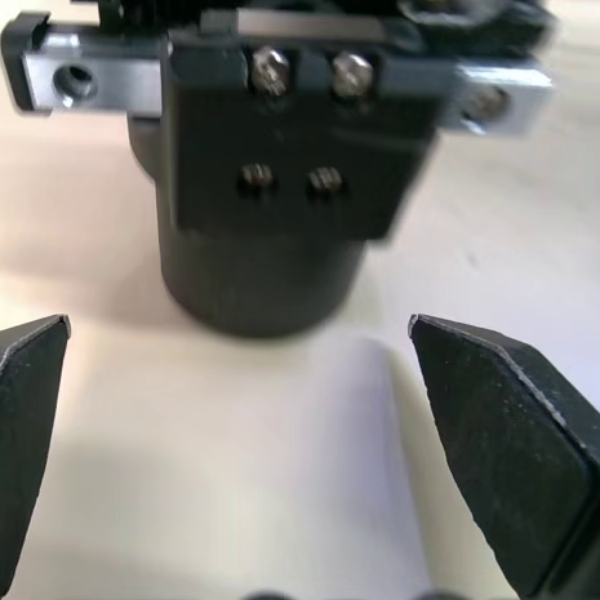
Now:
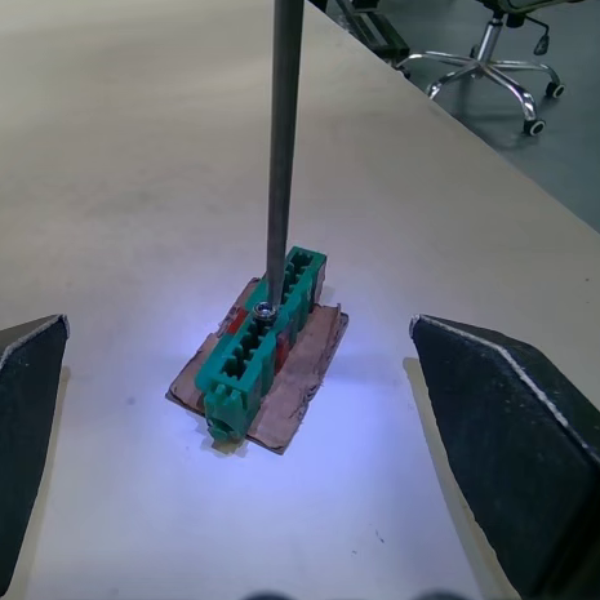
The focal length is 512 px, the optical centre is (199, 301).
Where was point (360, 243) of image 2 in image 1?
out of view
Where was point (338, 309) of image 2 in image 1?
out of view
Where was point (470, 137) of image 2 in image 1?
out of view
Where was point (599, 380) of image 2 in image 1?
out of view
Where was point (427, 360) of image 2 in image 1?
on the gripper
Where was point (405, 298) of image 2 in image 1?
out of view
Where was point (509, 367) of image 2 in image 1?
on the gripper
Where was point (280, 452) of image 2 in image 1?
out of view
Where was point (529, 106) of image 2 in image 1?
out of view
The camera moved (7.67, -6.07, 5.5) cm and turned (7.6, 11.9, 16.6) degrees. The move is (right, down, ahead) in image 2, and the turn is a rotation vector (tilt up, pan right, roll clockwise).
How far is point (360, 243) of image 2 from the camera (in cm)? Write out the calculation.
In image 1: out of view, so can't triangulate
Estimated depth ≈ 14.1 cm
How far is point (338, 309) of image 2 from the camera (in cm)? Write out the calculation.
In image 1: out of view, so can't triangulate
Estimated depth ≈ 12.1 cm
